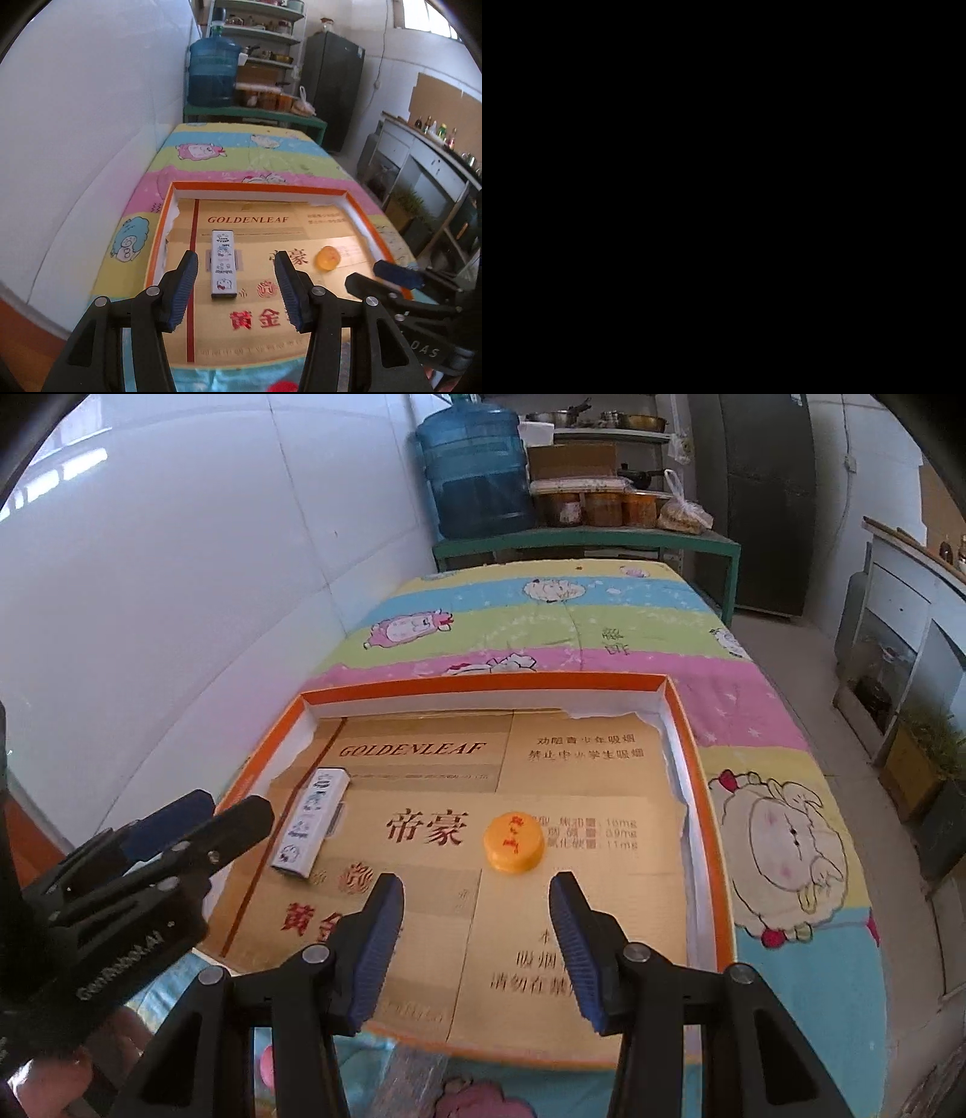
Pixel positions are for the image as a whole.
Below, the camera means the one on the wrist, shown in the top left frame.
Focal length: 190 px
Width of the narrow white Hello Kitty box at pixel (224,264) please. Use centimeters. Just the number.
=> 2.7
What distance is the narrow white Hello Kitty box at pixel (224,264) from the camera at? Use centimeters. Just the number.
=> 18.4
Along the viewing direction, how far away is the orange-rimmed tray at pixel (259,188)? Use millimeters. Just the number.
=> 279
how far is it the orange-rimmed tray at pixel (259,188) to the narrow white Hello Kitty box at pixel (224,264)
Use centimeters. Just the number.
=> 13.7
